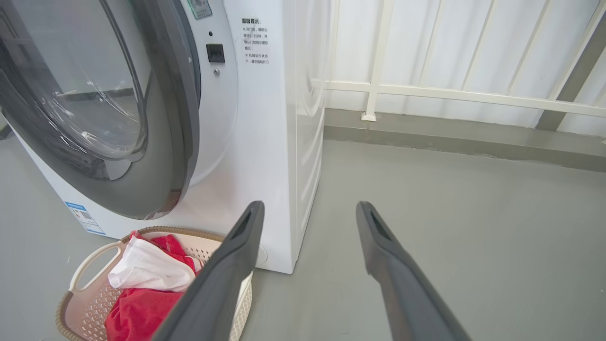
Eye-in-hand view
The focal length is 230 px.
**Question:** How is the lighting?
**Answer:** The scene is brightly and fairly evenly lit.

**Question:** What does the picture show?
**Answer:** A white front-loading washing machine with its door open stands on a grey floor beside a basket of red and white laundry, with two dark gripper fingers in the foreground.

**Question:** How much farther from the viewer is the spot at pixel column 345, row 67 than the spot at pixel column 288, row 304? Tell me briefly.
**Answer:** Estimated 67.1 cm.

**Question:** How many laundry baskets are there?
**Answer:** There is one laundry basket.

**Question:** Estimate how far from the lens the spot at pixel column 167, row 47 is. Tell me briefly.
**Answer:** Looks like 19.7 cm.

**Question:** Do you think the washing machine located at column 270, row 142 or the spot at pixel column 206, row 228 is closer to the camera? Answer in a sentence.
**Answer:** I'd say the washing machine located at column 270, row 142.

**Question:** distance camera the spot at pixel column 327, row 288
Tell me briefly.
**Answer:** About 55.1 cm from the camera.

